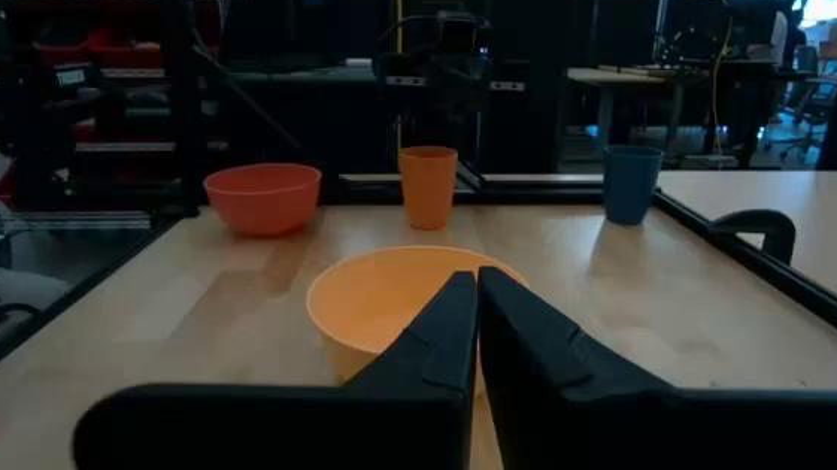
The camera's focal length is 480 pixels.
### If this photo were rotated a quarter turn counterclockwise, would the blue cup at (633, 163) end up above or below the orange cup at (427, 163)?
above

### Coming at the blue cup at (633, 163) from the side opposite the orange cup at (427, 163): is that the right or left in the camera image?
right

